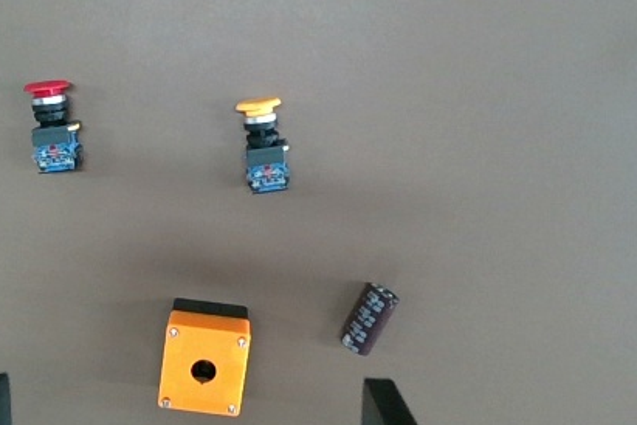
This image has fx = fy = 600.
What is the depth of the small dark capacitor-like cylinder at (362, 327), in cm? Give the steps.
Actual size: about 6.7 cm
Endpoints: (349, 350), (386, 287)
Size in the image = sqrt((386 - 349)^2 + (350 - 287)^2) = 73 px
Distance = focal length * actual size / size in the image = 600 * 6.7 / 73 = 55.1 cm
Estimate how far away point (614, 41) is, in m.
0.527
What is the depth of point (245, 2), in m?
0.521
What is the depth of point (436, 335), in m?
0.575
